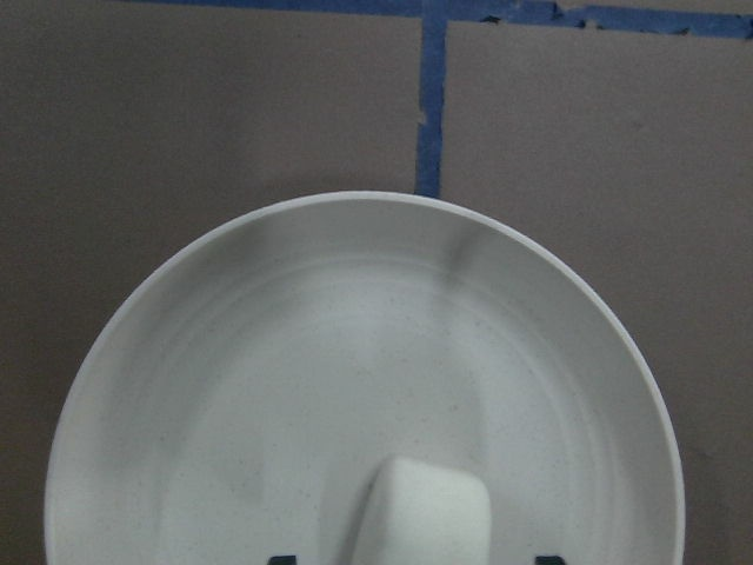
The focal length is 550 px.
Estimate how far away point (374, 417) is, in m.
0.194
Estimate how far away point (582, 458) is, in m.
0.186
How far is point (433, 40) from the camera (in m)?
0.209
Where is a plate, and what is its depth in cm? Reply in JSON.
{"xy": [335, 332], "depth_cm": 19.6}
